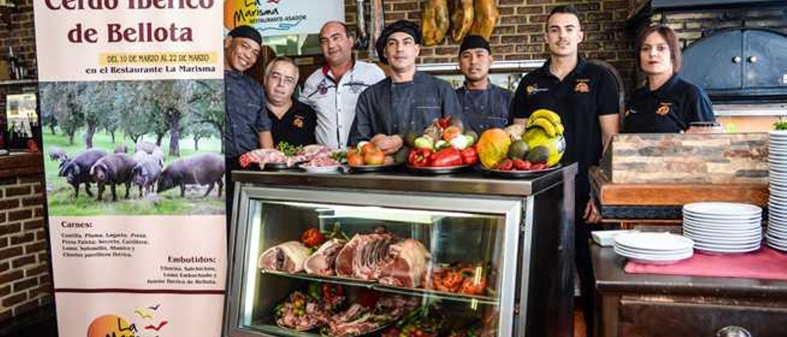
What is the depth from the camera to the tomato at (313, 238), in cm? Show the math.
Edge pixels: (300, 237), (325, 237)
Actual size across the view ≈ 10.6 cm
Size in the image = 325 − 300 = 25 px
Focal length ≈ 630 px
Depth = focal length × actual size ÷ size in the image = 630 × 10.6 ÷ 25 = 267.1 cm
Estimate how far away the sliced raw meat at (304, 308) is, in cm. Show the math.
Edge pixels: (274, 312), (328, 312)
Actual size across the view ≈ 22.5 cm
Size in the image = 328 − 274 = 54 px
Depth = focal length × actual size ÷ size in the image = 630 × 22.5 ÷ 54 = 262.5 cm
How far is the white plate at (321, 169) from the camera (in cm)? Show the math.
Edge pixels: (299, 167), (340, 167)
Actual size across the view ≈ 15.9 cm
Size in the image = 340 − 299 = 41 px
Depth = focal length × actual size ÷ size in the image = 630 × 15.9 ÷ 41 = 244.3 cm
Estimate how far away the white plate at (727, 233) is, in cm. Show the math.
Edge pixels: (682, 232), (762, 233)
Actual size across the view ≈ 22.6 cm
Size in the image = √((762 − 682)² + (233 − 232)²) = 80 px
Depth = focal length × actual size ÷ size in the image = 630 × 22.6 ÷ 80 = 178.0 cm
